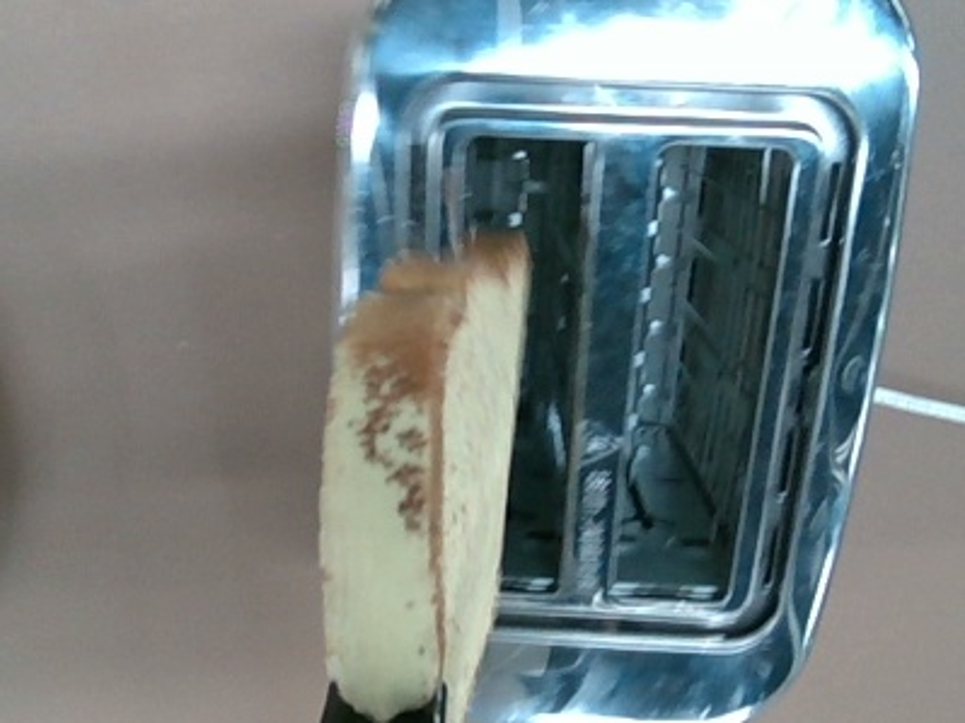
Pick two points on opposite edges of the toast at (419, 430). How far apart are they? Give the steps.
Physical size ~ 7.9 cm
Edge pixels: (388, 722), (438, 261)
Size in the image = sqrt((438 - 388)**2 + (722 - 261)**2) = 464 px
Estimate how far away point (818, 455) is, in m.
0.28
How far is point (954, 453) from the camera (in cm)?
45.9
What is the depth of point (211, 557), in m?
0.50
